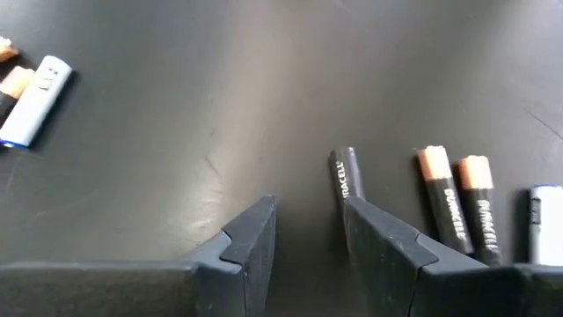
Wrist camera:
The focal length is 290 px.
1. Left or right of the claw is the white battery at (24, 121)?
Looks like left.
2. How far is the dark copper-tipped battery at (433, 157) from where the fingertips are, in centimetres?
6.1 centimetres away.
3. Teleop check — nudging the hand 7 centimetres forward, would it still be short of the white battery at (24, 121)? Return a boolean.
false
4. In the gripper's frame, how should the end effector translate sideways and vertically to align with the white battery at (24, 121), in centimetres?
It's 12.8 centimetres to the left and 2.9 centimetres up in the gripper's frame.
